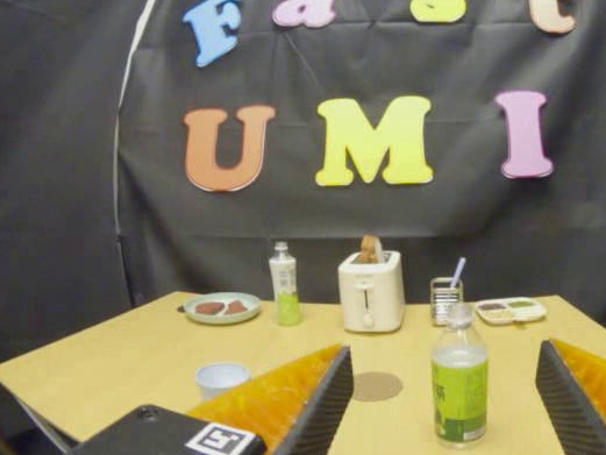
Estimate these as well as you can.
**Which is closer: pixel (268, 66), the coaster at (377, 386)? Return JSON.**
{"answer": "coaster at (377, 386)"}

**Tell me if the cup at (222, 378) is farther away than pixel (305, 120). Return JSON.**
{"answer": false}

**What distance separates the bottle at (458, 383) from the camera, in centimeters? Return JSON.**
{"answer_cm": 32.8}

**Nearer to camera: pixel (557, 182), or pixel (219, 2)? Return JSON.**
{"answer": "pixel (557, 182)"}

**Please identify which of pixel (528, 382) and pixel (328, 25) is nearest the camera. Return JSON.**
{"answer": "pixel (528, 382)"}

